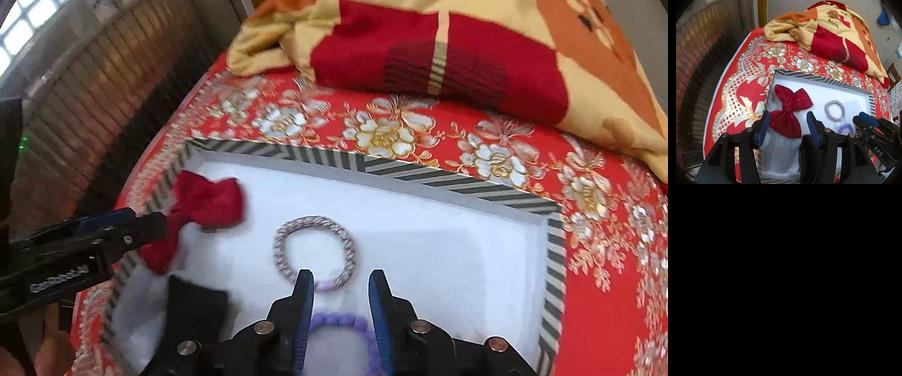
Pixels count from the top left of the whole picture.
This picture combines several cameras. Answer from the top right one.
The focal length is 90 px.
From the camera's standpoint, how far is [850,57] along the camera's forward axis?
0.753 ft

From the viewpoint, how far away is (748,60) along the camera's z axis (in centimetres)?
21.8

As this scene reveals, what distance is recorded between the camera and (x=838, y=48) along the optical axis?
0.227 metres

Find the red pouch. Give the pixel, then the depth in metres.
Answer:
(790, 109), 0.150 metres

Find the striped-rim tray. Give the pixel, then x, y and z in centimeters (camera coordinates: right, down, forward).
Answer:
(817,78), at (6.6, -3.3, 18.5)

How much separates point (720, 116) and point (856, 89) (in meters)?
0.370

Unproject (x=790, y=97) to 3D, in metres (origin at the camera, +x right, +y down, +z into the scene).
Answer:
(0.006, 0.009, 0.165)

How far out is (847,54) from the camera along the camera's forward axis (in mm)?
226

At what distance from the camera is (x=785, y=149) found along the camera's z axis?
4.51 inches

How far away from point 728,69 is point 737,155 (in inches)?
8.79

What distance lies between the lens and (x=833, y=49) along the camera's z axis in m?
0.229

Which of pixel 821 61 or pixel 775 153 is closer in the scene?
pixel 775 153

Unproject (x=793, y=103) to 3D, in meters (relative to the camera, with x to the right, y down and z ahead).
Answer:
(0.011, 0.020, 0.161)

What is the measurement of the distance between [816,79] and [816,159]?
16.4 cm

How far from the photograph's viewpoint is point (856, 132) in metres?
0.170

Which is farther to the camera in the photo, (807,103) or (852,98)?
(852,98)

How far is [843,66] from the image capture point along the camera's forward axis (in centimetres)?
26.3

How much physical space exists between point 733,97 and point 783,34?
25.6cm

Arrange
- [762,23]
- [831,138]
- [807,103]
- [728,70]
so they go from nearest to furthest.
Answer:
[831,138] → [807,103] → [728,70] → [762,23]

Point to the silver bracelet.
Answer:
(834,110)
